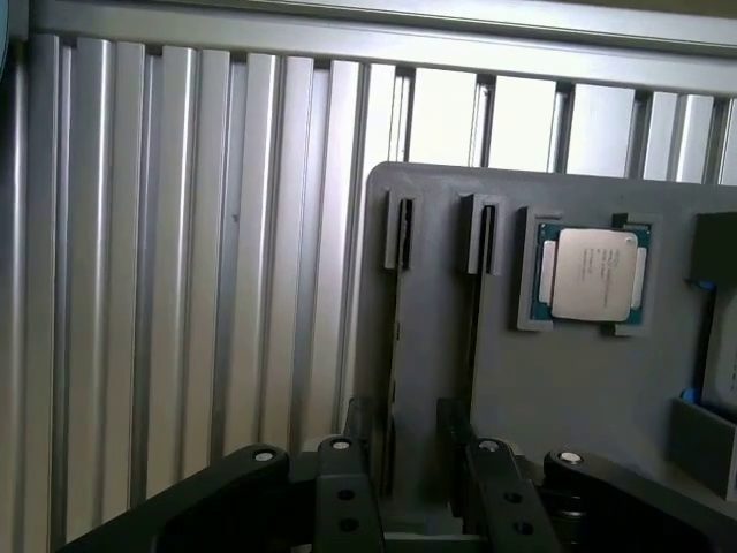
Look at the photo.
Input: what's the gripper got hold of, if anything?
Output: Nothing that I can see.
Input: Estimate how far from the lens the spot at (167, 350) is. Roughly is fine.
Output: Maybe 226 mm.
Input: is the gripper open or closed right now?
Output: It's open, with a gap between the two fingers.
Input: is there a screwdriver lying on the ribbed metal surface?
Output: No, there's no screwdriver in view.
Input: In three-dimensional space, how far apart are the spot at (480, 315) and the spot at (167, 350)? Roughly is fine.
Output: They're about 153 mm apart.
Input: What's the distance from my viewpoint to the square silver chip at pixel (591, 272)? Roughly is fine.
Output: The depth is 207 mm.
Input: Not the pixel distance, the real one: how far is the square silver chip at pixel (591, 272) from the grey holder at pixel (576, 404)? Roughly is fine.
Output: Just about 69 mm.
